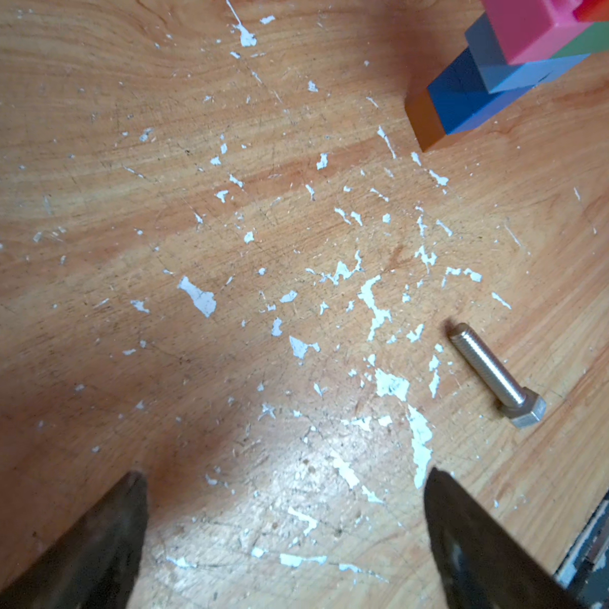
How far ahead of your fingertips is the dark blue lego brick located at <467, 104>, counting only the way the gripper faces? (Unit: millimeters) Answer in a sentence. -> The dark blue lego brick located at <467, 104> lies ahead of the gripper tips, along the gripper axis, by 163 mm.
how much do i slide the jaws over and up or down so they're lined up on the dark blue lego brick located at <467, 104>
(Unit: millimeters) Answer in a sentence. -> Centering the claw on the dark blue lego brick located at <467, 104> means moving it 108 mm right and 91 mm up.
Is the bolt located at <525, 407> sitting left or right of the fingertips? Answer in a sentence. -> Measured against the claw, the bolt located at <525, 407> lies right.
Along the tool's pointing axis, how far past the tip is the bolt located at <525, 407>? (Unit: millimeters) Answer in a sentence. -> Ignoring sideways offset, the bolt located at <525, 407> is ahead of the fingertips along the gripper's pointing direction by 88 mm.
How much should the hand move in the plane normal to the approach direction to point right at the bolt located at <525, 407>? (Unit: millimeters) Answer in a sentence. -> The alignment correction needed for the bolt located at <525, 407> in the tool frame is 142 mm right and 57 mm down.
